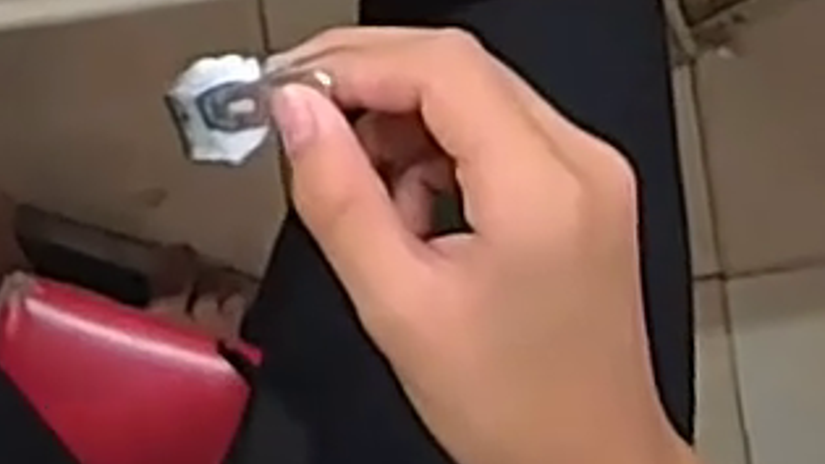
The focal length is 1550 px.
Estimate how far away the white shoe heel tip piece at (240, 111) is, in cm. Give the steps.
Edges: (175, 79), (312, 79)
Physical span ≈ 3.7 cm
Span in pixels = 312 - 175 = 137 px
Distance from the camera = focal length · physical span / span in pixels = 1550 · 3.7 / 137 = 41.9 cm
